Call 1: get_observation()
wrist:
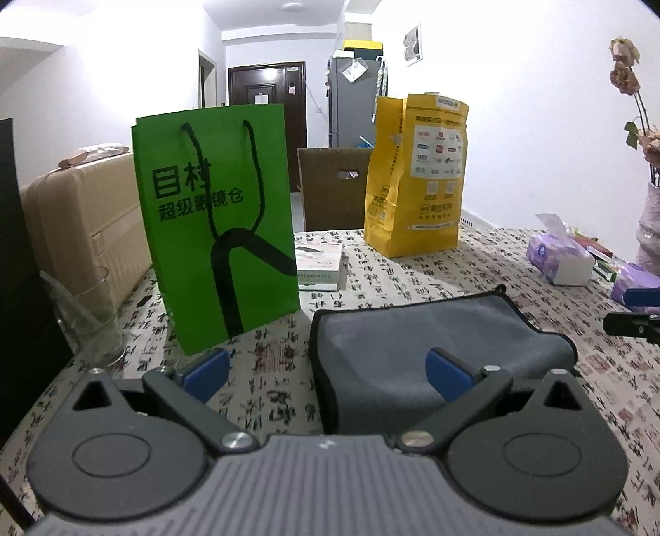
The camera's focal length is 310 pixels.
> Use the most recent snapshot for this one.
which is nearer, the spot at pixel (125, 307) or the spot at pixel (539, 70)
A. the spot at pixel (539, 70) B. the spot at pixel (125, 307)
B.
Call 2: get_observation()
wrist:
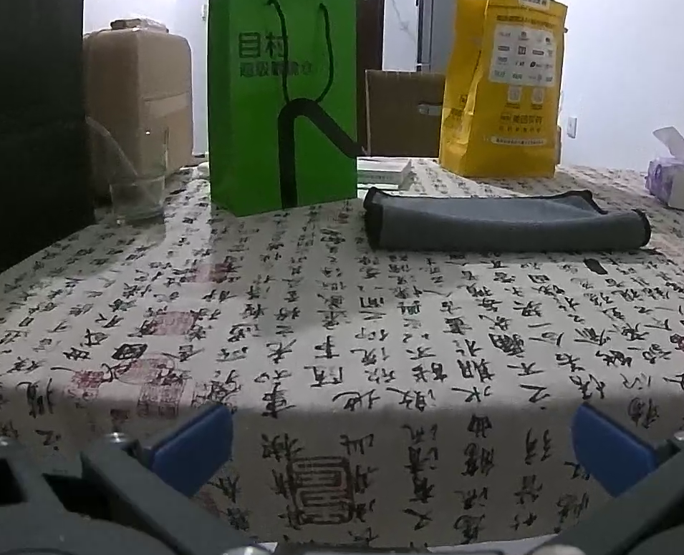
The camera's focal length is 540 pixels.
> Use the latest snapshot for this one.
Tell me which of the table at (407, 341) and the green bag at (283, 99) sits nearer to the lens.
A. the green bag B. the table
B.
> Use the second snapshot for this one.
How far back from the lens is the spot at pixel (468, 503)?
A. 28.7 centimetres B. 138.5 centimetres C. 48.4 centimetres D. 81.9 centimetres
A.
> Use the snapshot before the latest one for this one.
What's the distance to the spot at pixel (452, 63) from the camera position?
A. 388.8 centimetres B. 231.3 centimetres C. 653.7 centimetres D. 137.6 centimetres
D.
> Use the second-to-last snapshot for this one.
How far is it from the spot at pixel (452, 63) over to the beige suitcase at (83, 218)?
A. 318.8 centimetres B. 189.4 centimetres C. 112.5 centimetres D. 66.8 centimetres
B.
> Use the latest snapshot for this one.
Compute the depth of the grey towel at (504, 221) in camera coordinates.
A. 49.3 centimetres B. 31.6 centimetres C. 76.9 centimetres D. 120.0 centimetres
A.
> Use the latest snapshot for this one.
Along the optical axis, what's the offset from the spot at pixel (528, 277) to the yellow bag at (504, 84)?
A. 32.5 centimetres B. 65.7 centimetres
A.
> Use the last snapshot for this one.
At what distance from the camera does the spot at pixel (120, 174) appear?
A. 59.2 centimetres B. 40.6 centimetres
A.
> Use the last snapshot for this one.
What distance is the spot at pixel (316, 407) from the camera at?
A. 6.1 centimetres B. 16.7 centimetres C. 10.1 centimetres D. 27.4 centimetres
D.
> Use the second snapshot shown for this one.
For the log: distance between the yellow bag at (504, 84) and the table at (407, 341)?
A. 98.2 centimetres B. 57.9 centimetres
B.
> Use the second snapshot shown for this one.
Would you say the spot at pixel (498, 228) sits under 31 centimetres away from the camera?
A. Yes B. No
B.
